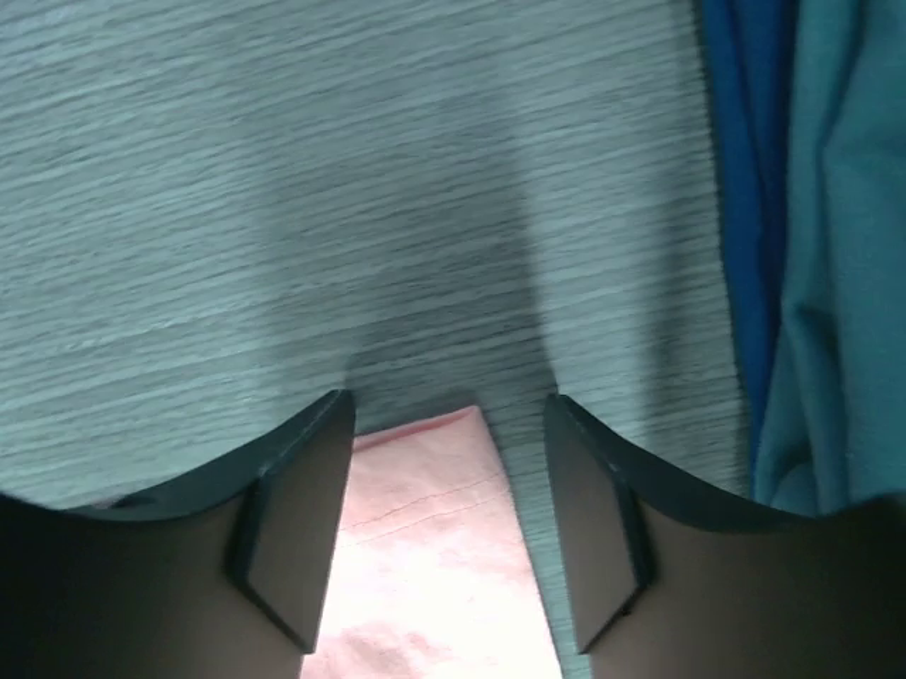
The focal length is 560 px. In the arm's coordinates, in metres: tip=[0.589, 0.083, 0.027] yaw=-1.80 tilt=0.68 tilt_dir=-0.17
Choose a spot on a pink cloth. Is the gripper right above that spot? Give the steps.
Pink cloth: at (432, 593)
Spot straight below the gripper: (445, 401)
Gap right in the picture ≈ -0.003 m
Gap up in the picture ≈ -0.060 m
Picture right, in the arm's axes = (cos(yaw), sin(yaw)) = (cos(-1.80), sin(-1.80)) = (-0.227, -0.974)
Picture up, in the arm's axes = (-sin(yaw), cos(yaw)) = (0.974, -0.227)
Move = gap right × picture right + gap up × picture up = -0.003 × (-0.227, -0.974) + (-0.060) × (0.974, -0.227) = (-0.058, 0.017) m
Target = tip + move = (0.589, 0.083) + (-0.058, 0.017) = (0.531, 0.100) m
Distance to move = √((-0.058)² + 0.017²) = 0.060 m
Lined up (within 0.02 m)? 0.060 ≥ 0.02, so no
